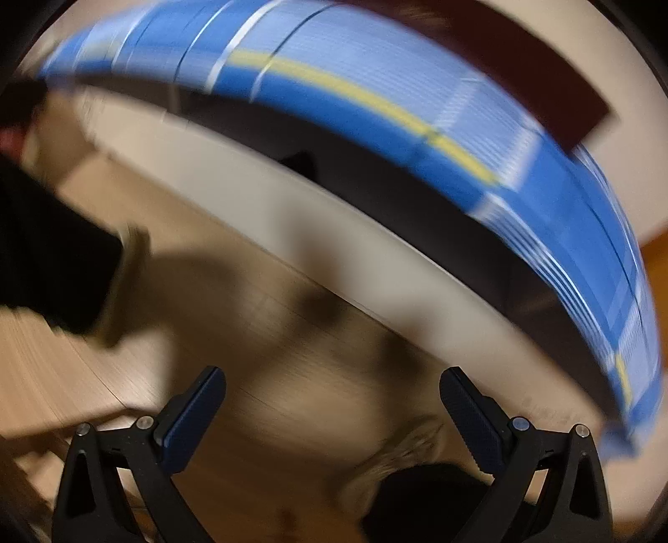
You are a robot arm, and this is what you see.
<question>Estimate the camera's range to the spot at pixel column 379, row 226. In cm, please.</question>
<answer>Close to 29.0 centimetres.</answer>
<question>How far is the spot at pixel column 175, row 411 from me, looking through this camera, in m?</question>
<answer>I'd estimate 0.065 metres.</answer>
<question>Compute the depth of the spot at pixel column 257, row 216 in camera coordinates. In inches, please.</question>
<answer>Maybe 10.0 inches.</answer>
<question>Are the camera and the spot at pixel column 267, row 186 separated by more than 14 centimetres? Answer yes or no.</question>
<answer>yes</answer>
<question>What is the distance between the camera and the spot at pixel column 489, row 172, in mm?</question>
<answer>Approximately 124 millimetres.</answer>
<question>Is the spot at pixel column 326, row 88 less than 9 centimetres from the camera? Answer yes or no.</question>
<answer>no</answer>
